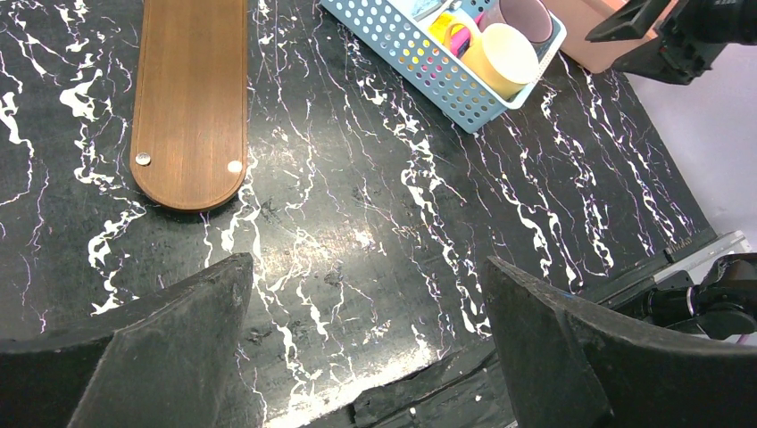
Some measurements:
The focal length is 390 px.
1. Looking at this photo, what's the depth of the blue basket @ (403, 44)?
approximately 47.2cm
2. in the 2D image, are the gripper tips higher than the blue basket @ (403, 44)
no
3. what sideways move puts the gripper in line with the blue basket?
right by 4.1cm
